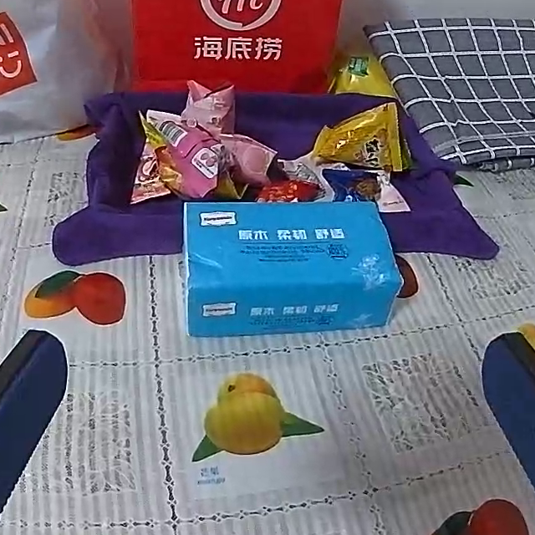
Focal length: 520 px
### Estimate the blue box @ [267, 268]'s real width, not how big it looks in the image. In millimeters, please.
98

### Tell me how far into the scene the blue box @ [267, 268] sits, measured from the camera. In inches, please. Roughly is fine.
14

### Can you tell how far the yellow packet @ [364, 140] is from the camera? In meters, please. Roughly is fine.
0.48

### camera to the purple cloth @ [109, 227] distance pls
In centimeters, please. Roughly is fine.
40

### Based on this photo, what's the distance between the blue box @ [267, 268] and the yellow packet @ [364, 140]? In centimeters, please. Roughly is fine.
19

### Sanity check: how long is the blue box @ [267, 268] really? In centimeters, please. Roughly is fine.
15

